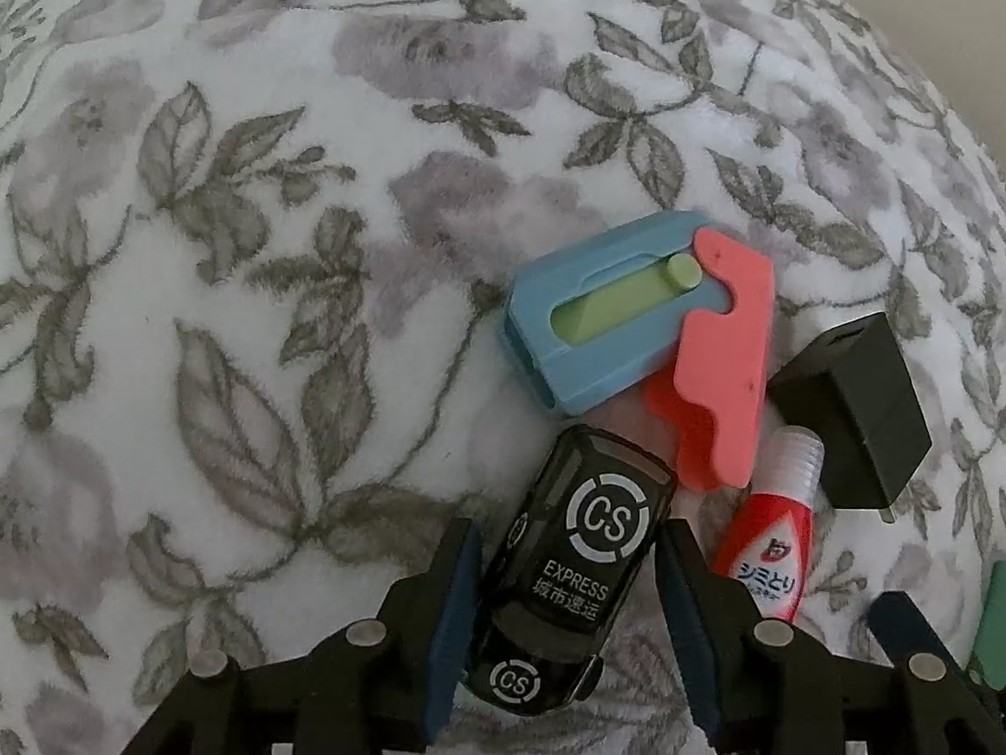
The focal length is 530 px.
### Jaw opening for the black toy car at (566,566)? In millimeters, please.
30 mm

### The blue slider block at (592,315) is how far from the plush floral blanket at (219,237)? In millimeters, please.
100 mm

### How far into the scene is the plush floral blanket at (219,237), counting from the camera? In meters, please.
0.114 m

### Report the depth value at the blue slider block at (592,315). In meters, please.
0.126 m

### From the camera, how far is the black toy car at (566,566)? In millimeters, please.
109 mm

